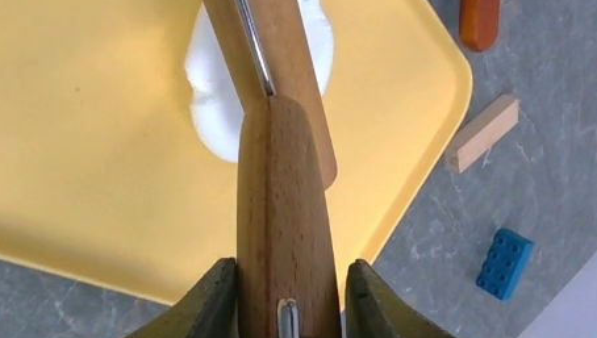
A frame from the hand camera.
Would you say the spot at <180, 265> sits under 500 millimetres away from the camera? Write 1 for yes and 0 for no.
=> 1
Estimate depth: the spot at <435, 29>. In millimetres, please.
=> 358 millimetres
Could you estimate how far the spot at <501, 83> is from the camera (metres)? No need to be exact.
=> 0.45 metres
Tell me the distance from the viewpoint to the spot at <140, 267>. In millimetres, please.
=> 293 millimetres
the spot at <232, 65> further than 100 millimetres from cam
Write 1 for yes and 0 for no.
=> 1
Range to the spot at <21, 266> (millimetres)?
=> 253 millimetres
